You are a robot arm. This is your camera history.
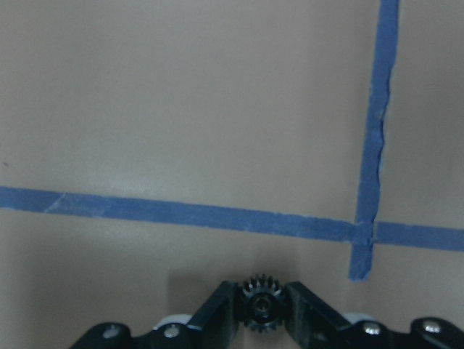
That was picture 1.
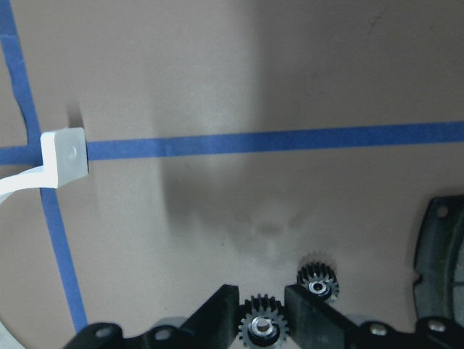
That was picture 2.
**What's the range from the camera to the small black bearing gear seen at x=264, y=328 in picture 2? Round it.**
14 centimeters

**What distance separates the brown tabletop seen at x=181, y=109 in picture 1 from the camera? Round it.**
15 centimeters

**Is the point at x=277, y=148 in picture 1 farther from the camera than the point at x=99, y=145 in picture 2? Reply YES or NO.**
NO

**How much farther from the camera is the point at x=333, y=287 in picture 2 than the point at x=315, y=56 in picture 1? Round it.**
3 centimeters

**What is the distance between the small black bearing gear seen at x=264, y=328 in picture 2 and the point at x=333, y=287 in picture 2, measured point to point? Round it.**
6 centimeters

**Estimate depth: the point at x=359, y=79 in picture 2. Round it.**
15 centimeters

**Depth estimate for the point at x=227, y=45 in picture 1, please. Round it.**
15 centimeters

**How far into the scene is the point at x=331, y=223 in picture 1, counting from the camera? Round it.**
15 centimeters

